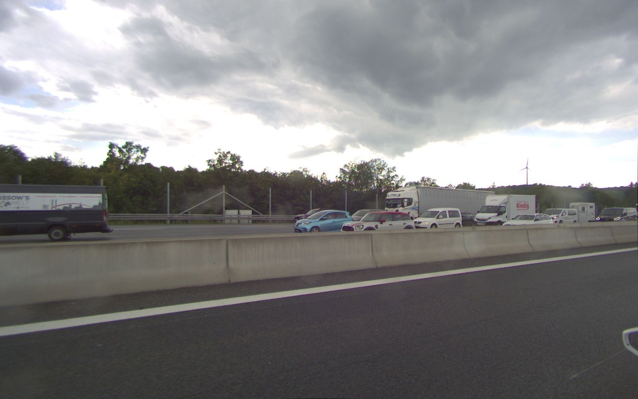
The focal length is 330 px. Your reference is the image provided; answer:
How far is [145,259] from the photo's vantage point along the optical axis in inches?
217

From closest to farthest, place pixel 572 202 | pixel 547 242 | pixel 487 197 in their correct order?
pixel 547 242 → pixel 487 197 → pixel 572 202

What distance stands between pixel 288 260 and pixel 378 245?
2473 millimetres

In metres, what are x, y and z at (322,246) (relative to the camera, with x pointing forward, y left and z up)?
(7.28, -0.02, -0.95)

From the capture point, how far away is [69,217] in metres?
16.0

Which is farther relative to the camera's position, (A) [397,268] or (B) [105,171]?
(B) [105,171]

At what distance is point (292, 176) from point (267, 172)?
22.2 feet

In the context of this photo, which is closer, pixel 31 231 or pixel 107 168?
pixel 31 231

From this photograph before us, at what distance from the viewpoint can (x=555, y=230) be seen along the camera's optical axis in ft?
41.5

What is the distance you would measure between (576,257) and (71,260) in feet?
40.8

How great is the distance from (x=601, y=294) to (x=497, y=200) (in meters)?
26.0

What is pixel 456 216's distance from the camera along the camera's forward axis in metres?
25.5

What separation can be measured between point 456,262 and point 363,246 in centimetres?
236

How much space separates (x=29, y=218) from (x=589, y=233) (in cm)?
2518

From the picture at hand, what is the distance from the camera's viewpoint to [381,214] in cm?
1812

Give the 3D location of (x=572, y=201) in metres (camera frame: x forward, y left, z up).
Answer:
(37.93, -29.06, 0.08)

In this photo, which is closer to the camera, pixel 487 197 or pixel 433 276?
pixel 433 276

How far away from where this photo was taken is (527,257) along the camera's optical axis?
9.27 m

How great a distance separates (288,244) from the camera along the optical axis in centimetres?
684

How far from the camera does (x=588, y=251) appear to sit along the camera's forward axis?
1109 centimetres

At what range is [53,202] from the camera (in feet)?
51.4

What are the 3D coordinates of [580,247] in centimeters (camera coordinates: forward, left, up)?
(1166, -922, -157)

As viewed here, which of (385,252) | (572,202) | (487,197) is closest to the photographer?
(385,252)
